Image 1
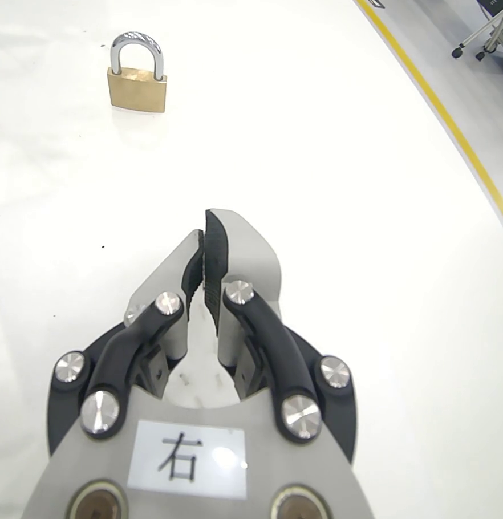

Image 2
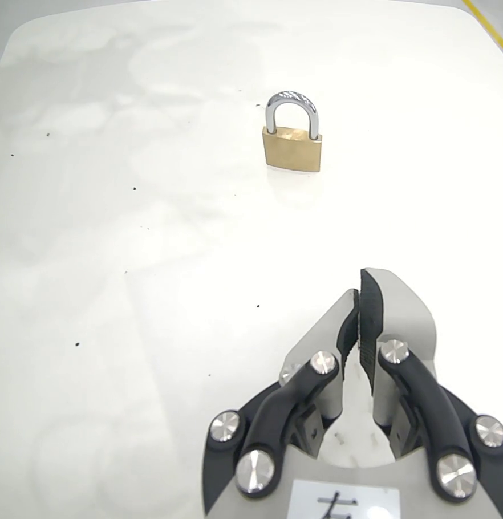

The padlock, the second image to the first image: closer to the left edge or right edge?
left edge
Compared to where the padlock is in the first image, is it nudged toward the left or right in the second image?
right
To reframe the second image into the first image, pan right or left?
right
